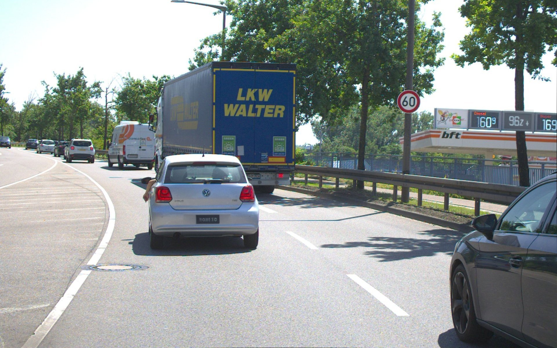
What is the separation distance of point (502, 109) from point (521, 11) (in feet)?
108

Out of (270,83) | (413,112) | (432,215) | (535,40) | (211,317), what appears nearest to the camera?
(211,317)

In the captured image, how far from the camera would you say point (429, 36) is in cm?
3204

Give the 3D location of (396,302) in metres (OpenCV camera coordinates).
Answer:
(1.21, 1.33, 10.07)

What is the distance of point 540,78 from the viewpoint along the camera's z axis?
18.8 meters

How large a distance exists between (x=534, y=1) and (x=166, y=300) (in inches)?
458

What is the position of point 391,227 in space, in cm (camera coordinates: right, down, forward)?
(222, 109, 1924)

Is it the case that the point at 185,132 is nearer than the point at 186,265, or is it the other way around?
the point at 186,265

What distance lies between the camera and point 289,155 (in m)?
29.7

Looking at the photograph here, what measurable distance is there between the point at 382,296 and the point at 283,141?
19.2 metres

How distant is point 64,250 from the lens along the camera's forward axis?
48.6 feet

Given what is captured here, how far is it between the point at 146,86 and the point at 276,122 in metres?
49.8

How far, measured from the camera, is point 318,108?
40.1 meters

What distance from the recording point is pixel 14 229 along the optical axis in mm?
18105

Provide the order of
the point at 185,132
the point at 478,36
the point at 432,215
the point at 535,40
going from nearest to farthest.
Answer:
the point at 535,40 → the point at 478,36 → the point at 432,215 → the point at 185,132

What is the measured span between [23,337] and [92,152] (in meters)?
61.6

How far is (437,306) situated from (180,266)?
425 cm

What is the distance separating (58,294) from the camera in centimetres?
1063

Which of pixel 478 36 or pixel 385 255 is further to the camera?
pixel 478 36

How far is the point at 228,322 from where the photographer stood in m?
8.98

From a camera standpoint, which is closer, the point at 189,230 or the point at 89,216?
the point at 189,230

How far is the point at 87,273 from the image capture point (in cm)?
1224

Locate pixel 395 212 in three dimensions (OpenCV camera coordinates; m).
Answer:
(2.83, 0.98, 23.64)
